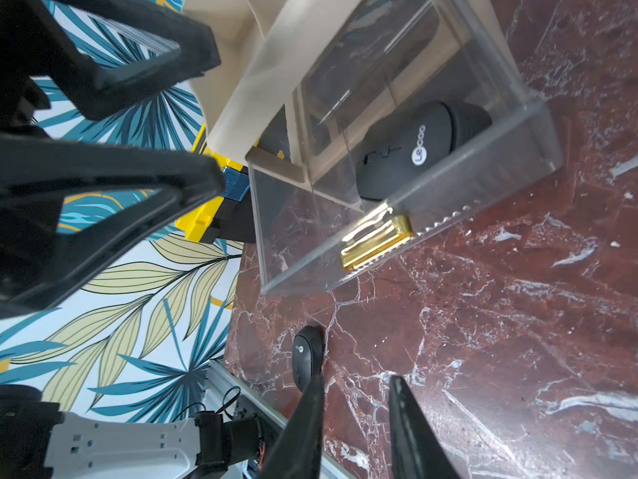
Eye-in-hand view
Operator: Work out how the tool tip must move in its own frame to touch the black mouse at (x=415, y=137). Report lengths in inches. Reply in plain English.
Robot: Estimate: 1.4 inches right, 2.6 inches up and 4.0 inches forward.
